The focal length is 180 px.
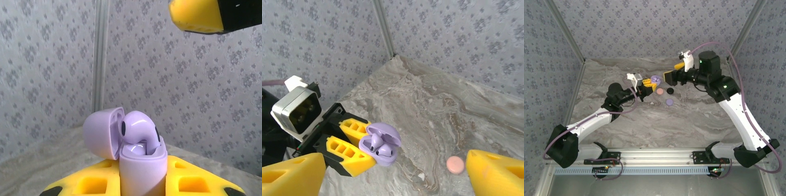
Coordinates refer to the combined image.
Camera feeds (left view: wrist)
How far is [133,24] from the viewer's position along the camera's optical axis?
0.73 metres

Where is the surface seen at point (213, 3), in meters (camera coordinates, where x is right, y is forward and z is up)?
(0.078, 0.171, 0.091)

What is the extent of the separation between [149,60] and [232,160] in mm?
503

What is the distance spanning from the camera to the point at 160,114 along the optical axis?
77.0 centimetres

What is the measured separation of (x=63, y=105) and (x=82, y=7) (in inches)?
14.93

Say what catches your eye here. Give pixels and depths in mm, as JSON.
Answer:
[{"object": "case", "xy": [143, 174], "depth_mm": 68}]

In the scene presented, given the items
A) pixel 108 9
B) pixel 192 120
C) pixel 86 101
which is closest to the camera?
pixel 192 120

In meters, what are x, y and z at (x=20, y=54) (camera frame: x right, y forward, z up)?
(-0.313, 0.531, 0.124)

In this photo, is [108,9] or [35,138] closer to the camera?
[35,138]

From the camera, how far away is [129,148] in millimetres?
76

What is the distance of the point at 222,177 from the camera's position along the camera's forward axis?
556 mm

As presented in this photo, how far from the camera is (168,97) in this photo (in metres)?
0.73

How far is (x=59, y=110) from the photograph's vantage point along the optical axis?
0.71 m

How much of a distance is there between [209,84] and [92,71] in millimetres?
496

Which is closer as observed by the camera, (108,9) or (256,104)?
(256,104)

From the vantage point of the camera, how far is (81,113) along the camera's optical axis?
0.84 m

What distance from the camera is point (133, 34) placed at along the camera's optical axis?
2.432 feet

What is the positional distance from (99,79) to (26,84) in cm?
33.2
